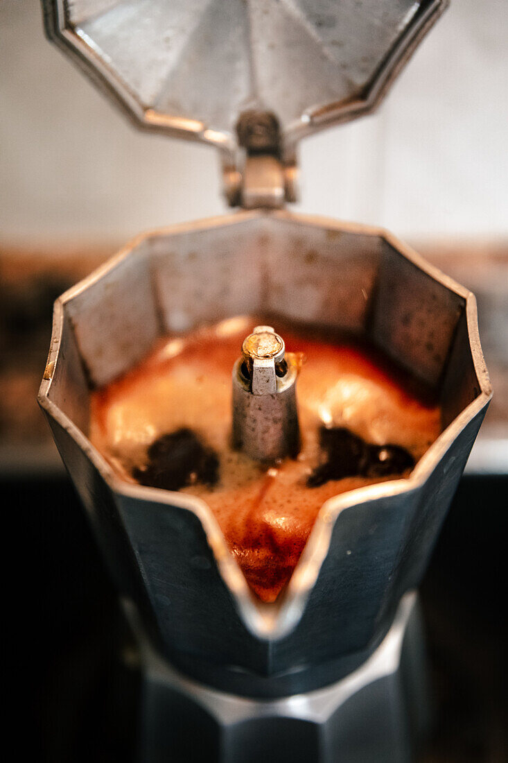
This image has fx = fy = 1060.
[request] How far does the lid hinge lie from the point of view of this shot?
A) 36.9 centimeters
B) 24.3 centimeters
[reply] B
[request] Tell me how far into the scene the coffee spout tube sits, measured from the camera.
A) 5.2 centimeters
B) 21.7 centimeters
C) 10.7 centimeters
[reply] B
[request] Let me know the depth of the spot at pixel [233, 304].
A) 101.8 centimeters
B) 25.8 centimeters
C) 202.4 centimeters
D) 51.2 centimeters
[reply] B
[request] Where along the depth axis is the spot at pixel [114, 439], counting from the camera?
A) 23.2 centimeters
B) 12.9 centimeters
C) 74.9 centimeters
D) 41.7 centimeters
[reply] A
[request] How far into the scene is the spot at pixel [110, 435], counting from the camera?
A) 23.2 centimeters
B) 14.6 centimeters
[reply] A
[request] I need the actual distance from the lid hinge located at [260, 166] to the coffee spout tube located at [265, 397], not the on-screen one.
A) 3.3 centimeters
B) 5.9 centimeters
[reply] B
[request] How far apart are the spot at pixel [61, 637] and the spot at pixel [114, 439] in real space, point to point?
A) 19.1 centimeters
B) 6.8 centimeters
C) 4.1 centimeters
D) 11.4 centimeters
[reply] D
